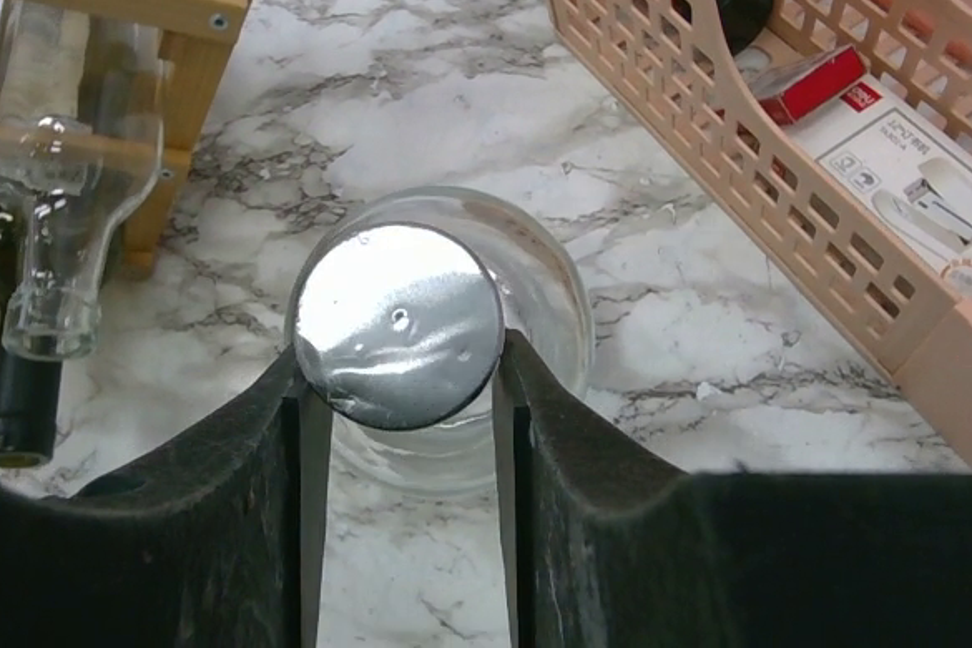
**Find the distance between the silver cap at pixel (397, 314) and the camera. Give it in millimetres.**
Around 111mm.

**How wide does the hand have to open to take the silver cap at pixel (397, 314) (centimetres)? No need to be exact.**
Around 3cm.

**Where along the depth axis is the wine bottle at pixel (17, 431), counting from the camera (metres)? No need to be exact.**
Around 0.31m.

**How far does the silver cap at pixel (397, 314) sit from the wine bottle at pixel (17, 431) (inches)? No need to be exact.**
Around 11in.

